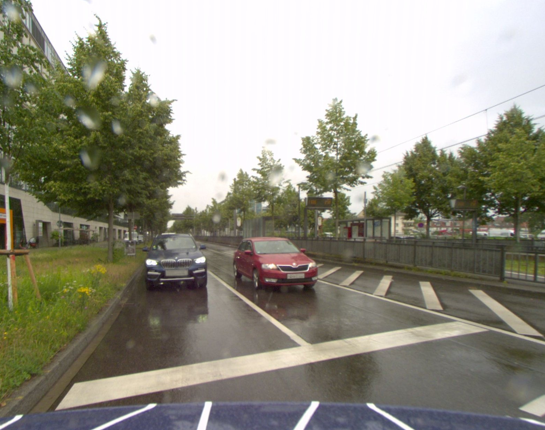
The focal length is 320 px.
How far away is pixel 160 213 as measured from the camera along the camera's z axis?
42483 mm

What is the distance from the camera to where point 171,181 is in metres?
23.2

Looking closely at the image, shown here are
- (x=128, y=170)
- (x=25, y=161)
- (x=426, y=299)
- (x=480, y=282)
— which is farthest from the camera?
(x=128, y=170)

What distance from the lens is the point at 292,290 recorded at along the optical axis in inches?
358

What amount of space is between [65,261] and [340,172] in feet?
48.8

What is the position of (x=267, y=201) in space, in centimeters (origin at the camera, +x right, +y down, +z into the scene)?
(-64, -105, 2584)

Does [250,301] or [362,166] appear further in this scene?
[362,166]

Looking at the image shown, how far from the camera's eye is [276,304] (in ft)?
26.1

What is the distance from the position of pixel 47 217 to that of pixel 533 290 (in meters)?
45.5

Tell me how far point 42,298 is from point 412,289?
369 inches

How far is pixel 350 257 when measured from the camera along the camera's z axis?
15.8 meters

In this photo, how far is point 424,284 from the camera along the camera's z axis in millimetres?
10600

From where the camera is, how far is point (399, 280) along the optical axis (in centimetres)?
1154

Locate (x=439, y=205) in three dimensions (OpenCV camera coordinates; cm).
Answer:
(1821, -84, 4091)

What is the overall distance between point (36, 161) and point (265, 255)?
293 inches

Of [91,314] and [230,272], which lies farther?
[230,272]

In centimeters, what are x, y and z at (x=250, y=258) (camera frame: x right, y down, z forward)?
(-74, 133, 955)

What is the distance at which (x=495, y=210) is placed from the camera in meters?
36.8

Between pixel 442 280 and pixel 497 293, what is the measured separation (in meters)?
2.03

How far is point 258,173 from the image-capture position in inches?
1092

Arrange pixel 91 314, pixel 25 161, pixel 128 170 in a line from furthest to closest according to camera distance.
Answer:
pixel 128 170 > pixel 91 314 > pixel 25 161

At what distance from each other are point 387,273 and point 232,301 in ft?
22.0

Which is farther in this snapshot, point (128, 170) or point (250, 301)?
point (128, 170)
